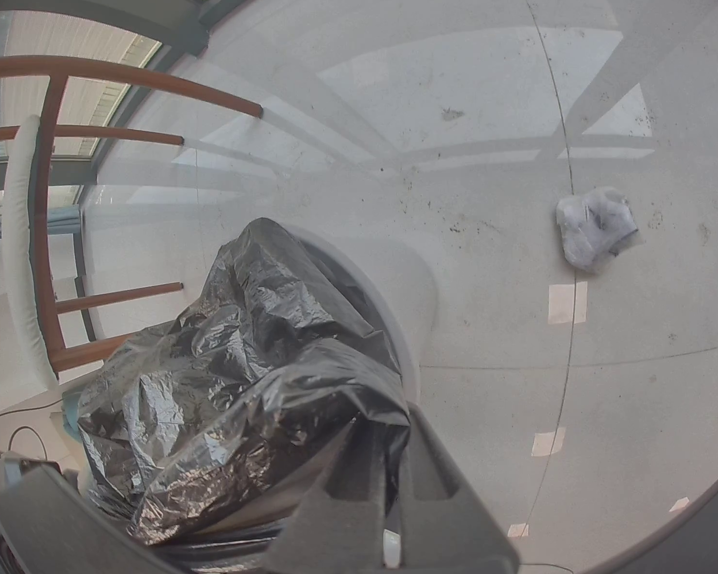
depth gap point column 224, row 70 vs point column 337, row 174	7.2 cm
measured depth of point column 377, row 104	34.1 cm
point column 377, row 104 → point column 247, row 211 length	34.3 cm
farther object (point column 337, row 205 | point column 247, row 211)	point column 247, row 211
